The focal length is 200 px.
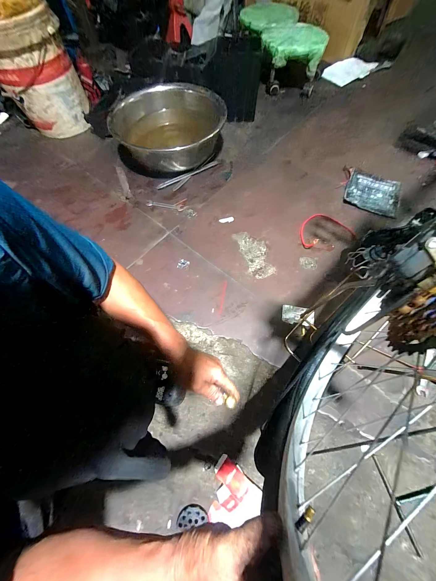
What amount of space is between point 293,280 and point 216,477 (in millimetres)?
554

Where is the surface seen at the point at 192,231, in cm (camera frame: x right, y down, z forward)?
(-8.9, -20.4, 70.9)

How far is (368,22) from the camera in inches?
39.55

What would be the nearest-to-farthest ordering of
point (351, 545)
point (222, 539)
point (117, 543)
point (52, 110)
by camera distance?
1. point (222, 539)
2. point (117, 543)
3. point (351, 545)
4. point (52, 110)

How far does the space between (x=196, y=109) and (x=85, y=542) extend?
3.942ft

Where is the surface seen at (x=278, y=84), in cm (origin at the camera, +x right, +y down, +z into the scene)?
(29.4, -99.6, 98.9)

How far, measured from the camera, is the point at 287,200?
74.7cm

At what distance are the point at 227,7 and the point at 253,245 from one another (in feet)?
5.039

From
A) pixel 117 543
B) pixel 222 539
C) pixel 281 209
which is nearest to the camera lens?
pixel 222 539

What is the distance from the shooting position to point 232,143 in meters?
0.914

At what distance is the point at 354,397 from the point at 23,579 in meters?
0.603

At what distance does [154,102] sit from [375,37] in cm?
117.9

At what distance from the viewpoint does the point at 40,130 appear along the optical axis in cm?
91.7

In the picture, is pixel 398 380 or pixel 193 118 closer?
pixel 398 380

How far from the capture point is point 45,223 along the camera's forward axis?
0.699ft

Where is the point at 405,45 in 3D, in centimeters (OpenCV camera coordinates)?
(94.3, -123.5, 103.2)

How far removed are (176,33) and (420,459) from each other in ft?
7.359

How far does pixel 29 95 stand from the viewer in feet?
2.612

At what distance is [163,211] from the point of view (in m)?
0.736

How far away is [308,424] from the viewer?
32.1cm

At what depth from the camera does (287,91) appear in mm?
1010

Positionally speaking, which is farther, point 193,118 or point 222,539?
point 193,118

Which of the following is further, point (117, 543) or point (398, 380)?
point (398, 380)
